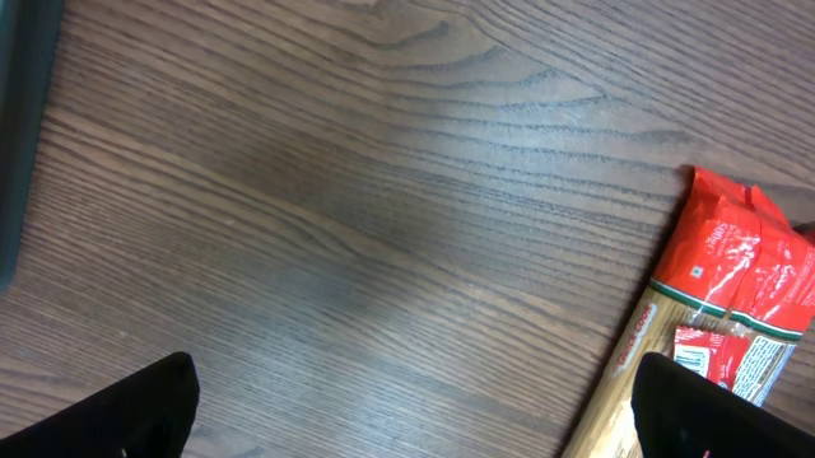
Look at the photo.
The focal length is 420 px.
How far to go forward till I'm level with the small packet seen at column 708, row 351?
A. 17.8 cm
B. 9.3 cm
B. 9.3 cm
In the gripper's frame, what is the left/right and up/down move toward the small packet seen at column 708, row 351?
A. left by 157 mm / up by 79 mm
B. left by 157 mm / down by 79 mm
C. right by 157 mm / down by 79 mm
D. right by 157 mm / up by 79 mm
C. right by 157 mm / down by 79 mm
